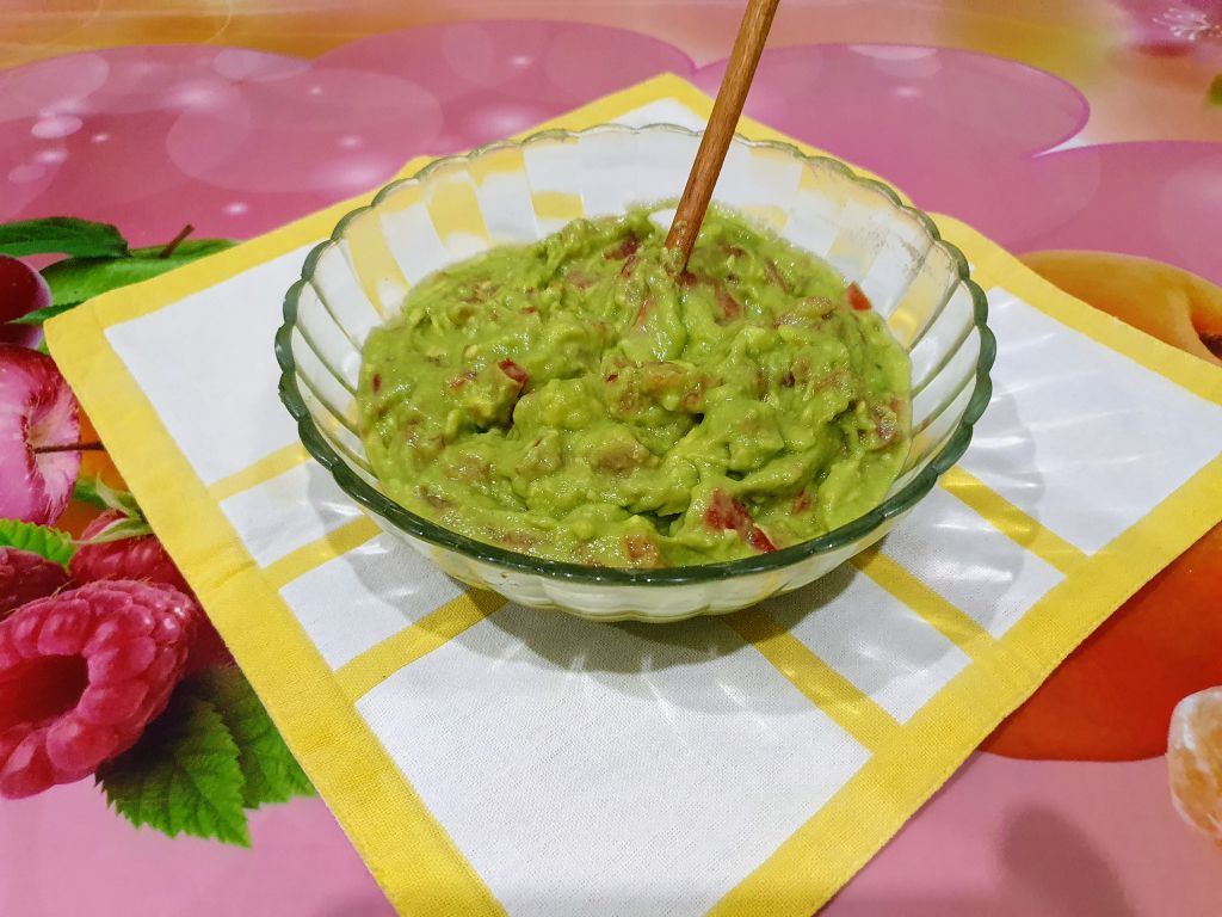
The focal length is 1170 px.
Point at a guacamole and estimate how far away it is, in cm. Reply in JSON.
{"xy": [635, 395], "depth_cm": 34.0}
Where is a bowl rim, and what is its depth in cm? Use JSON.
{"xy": [627, 573], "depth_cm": 28.6}
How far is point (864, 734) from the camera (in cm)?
31.5
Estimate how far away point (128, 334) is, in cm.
42.1
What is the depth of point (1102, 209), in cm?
48.1
